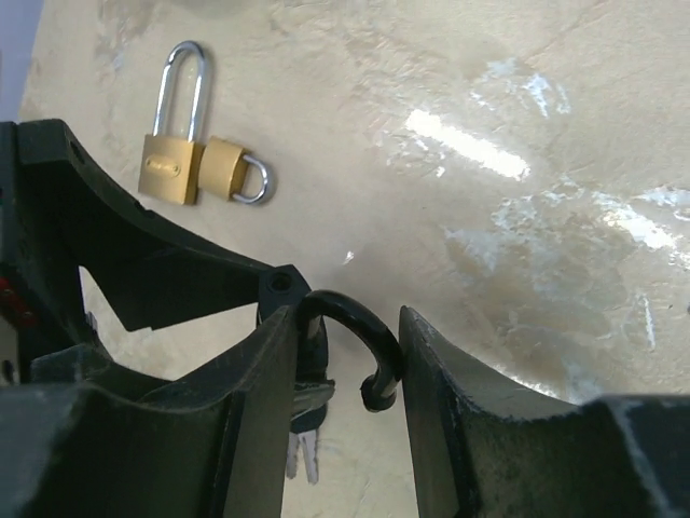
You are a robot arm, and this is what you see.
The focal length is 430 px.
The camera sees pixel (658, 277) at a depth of 171 mm.
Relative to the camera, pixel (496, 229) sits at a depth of 203 mm.
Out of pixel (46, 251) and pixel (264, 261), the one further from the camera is pixel (264, 261).
